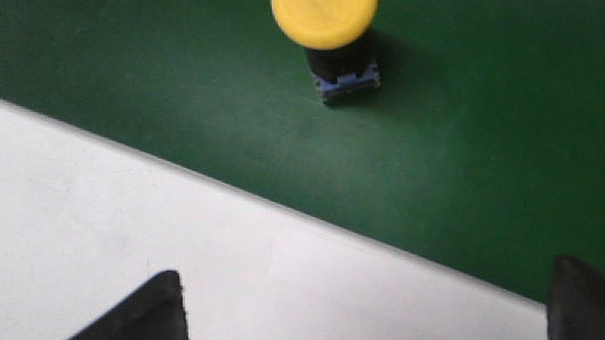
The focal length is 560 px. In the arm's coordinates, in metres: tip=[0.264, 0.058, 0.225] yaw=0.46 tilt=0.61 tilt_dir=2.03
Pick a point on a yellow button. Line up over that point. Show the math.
Yellow button: pixel (328, 13)
Going straight down, the gripper lands at: (375, 301)
Gap right in the picture ≈ -0.013 m
Gap up in the picture ≈ 0.093 m
Picture right, in the arm's axes = (cos(yaw), sin(yaw)) = (cos(0.46), sin(0.46)) = (0.896, 0.444)
Picture up, in the arm's axes = (-sin(yaw), cos(yaw)) = (-0.444, 0.896)
Move = gap right · picture right + gap up · picture up = -0.013 · (0.896, 0.444) + 0.093 · (-0.444, 0.896) = (-0.053, 0.078) m
Goal = tip + move = (0.264, 0.058) + (-0.053, 0.078) = (0.211, 0.136) m
Length of the move = √((-0.053)² + 0.078²) = 0.094 m
Lined up before the move (within 0.02 m)? 0.094 ≥ 0.02, so no
